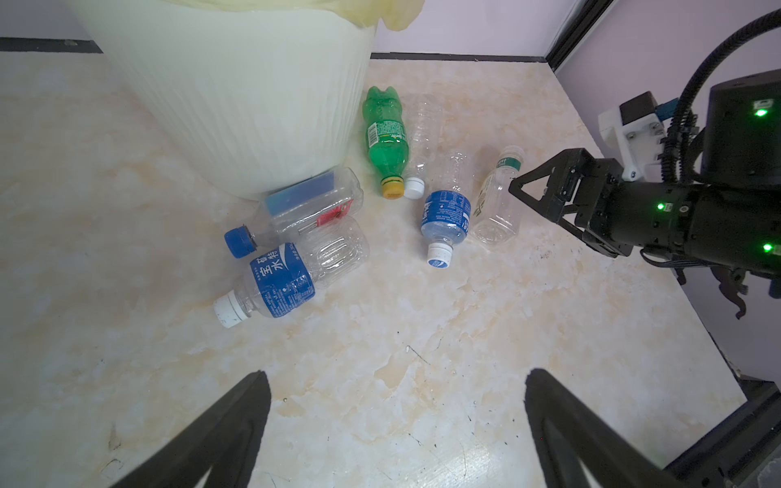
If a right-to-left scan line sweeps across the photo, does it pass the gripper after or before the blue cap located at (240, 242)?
before
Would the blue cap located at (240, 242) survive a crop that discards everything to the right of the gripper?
yes
